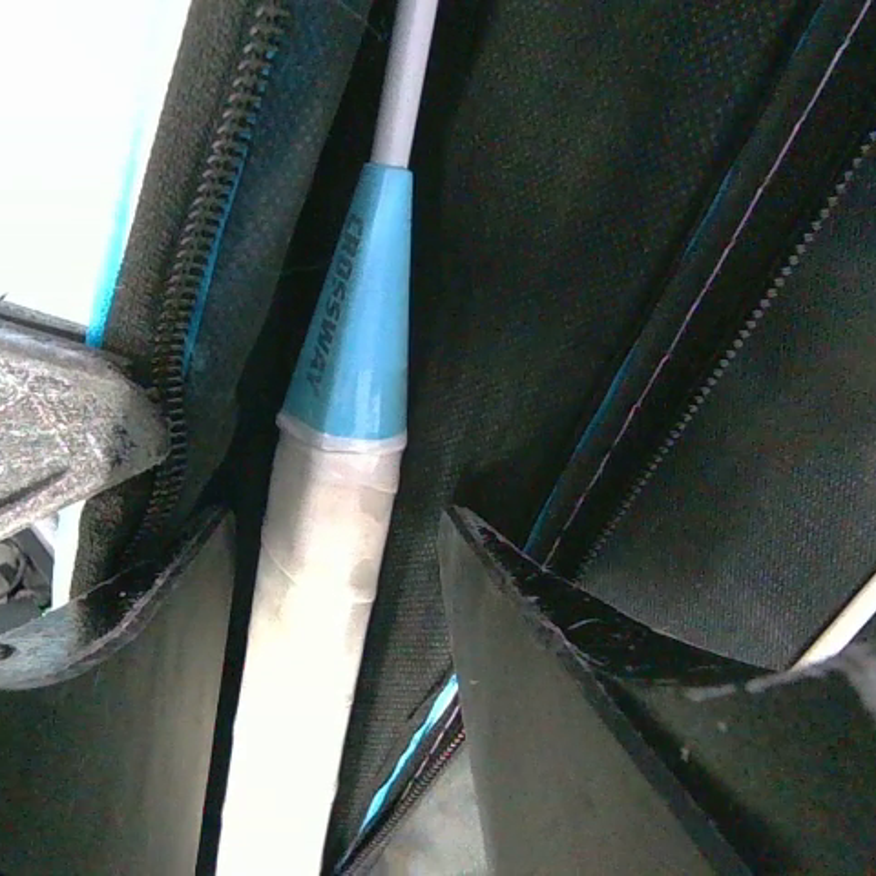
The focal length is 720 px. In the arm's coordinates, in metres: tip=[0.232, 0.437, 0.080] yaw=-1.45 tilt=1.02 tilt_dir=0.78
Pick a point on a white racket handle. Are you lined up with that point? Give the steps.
White racket handle: pixel (331, 603)
Where the gripper would land if lowered vertically: (336, 523)
Gap right in the image ≈ 0.011 m
Gap up in the image ≈ -0.010 m
Image right, in the arm's axes = (cos(yaw), sin(yaw)) = (cos(-1.45), sin(-1.45)) = (0.121, -0.993)
Image up, in the arm's axes = (-sin(yaw), cos(yaw)) = (0.993, 0.121)
Move = gap right × image right + gap up × image up = 0.011 × (0.121, -0.993) + (-0.010) × (0.993, 0.121) = (-0.009, -0.012) m
Target = tip + move = (0.232, 0.437) + (-0.009, -0.012) = (0.223, 0.425) m
Distance to move = √((-0.009)² + (-0.012)²) = 0.015 m
Lined up (within 0.02 m)? 0.015 < 0.02, so yes
